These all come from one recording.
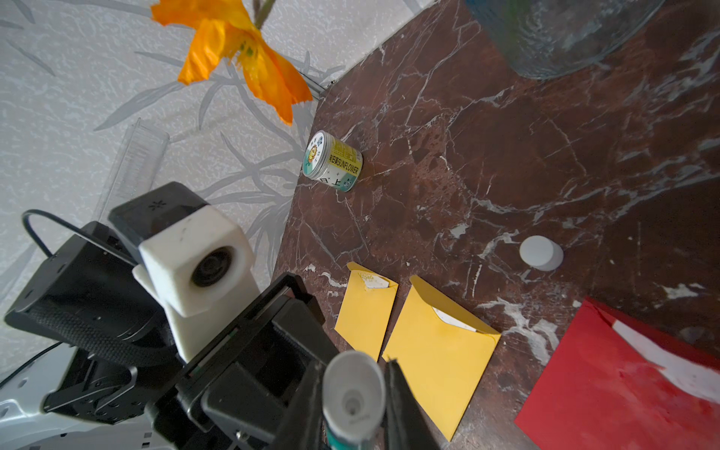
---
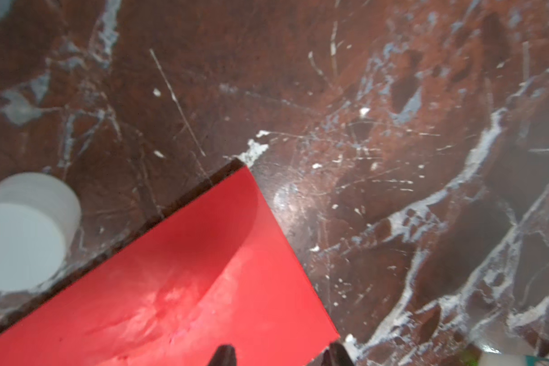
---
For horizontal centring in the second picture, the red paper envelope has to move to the right.
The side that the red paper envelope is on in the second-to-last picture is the right.
